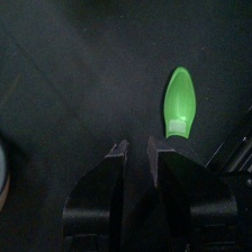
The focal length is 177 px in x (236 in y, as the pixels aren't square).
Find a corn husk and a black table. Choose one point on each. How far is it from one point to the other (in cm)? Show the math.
Corn husk: pixel (180, 102), depth: about 18.3 cm
Black table: pixel (64, 62), depth: about 17.9 cm
Offset in the image plane: about 12.2 cm
Depth offset = 18.3 - 17.9 = 0.4 cm
Total distance = sqrt(offset in the image plane^2 + depth offset^2) = sqrt(12.2^2 + 0.4^2) = 12.2 cm
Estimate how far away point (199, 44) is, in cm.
18.9
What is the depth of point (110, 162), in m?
0.105
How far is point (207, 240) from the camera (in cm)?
6.8
